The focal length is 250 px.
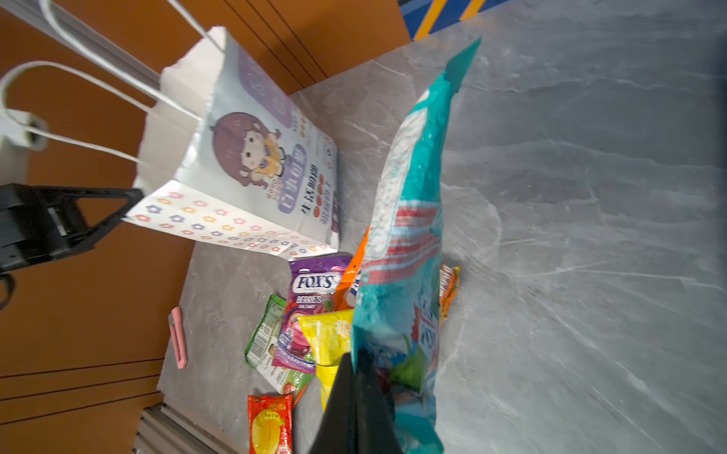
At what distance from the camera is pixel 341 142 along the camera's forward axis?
1.684 feet

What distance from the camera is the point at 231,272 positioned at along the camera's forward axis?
58.3 centimetres

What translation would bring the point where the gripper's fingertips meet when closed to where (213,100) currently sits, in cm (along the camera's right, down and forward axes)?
(-13.7, -15.9, 15.4)

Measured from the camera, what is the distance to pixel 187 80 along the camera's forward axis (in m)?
0.353

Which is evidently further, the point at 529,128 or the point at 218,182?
the point at 529,128

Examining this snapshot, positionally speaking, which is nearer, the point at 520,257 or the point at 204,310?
the point at 520,257

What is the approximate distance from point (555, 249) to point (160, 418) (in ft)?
2.731

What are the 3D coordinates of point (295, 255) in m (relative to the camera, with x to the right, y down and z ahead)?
(-0.113, 0.063, 0.480)

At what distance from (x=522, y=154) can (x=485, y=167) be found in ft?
0.146

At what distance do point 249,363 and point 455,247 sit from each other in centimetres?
40.1

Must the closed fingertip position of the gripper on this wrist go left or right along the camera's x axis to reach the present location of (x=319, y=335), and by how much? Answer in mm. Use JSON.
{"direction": "left", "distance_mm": 44}

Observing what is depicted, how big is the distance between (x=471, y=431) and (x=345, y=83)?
0.591m

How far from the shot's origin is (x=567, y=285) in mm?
274

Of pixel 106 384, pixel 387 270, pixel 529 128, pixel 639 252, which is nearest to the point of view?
pixel 387 270

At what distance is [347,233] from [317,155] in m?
0.134

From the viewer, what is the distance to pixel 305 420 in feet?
1.276

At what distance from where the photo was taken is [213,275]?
0.618m

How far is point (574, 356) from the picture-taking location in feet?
0.840

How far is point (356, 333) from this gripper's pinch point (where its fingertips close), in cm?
1.6

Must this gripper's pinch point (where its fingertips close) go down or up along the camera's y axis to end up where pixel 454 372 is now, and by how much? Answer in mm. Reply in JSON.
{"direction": "down", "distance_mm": 121}

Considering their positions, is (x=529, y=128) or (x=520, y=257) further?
(x=529, y=128)

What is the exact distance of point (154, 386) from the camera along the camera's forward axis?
63.4 centimetres

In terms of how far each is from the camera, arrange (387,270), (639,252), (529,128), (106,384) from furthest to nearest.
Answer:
1. (106,384)
2. (529,128)
3. (639,252)
4. (387,270)

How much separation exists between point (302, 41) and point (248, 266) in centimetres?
45.6

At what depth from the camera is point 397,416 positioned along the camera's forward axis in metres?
0.085

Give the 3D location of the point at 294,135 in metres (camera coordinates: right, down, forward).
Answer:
(-0.081, -0.105, 0.339)

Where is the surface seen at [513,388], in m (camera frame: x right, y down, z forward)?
(0.170, 0.170, 0.274)
